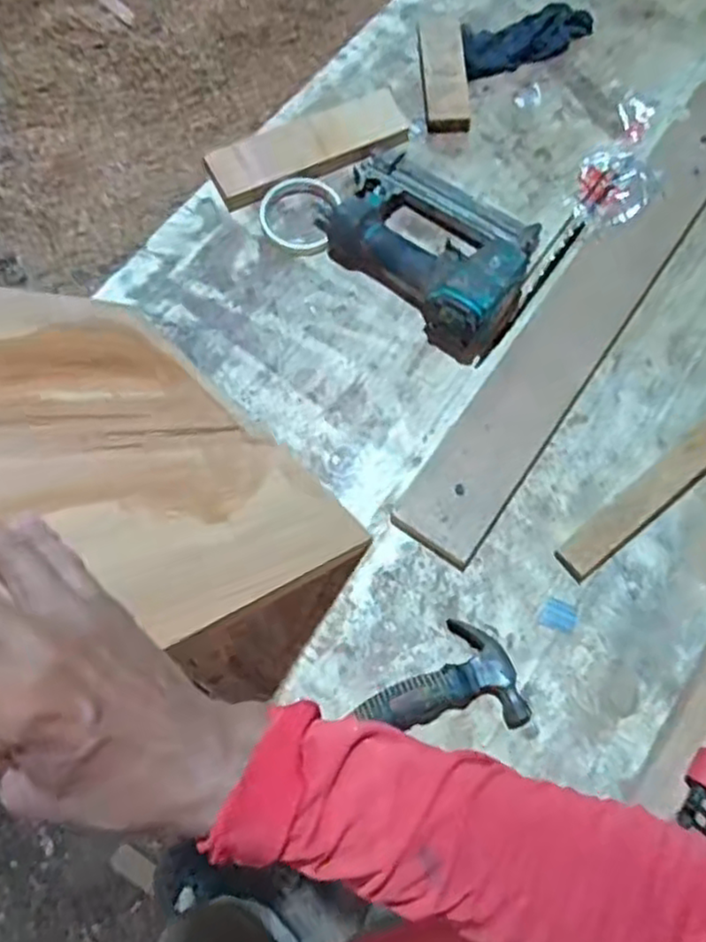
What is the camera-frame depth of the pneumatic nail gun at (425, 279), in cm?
71.3
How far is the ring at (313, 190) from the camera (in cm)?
74.8
